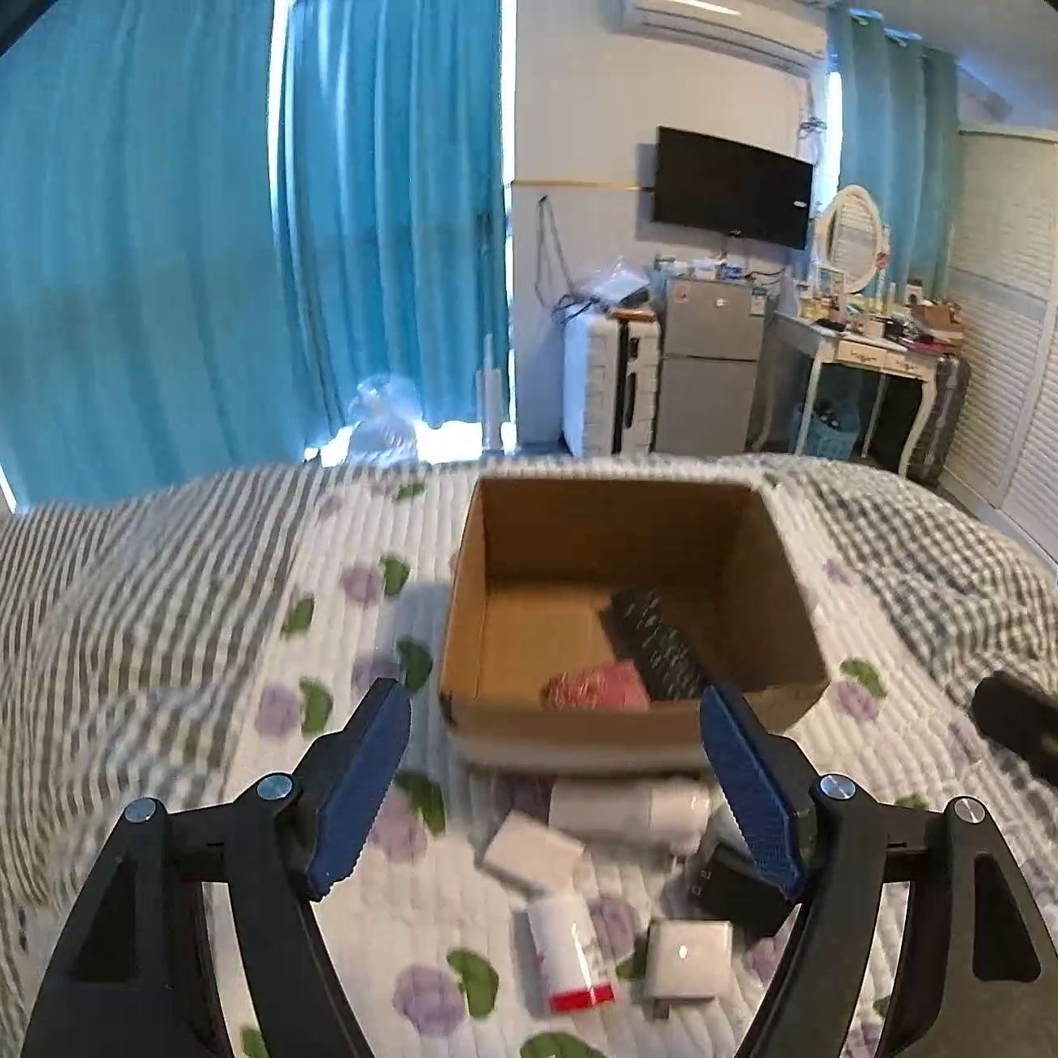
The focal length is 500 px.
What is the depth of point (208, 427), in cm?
117.7
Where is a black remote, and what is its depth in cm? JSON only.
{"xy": [657, 644], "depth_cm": 37.4}
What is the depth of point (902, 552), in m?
0.462
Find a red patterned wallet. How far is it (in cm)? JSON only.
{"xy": [596, 684], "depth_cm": 35.4}
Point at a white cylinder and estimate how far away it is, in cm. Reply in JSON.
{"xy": [629, 806], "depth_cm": 27.3}
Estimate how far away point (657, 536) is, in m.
0.406
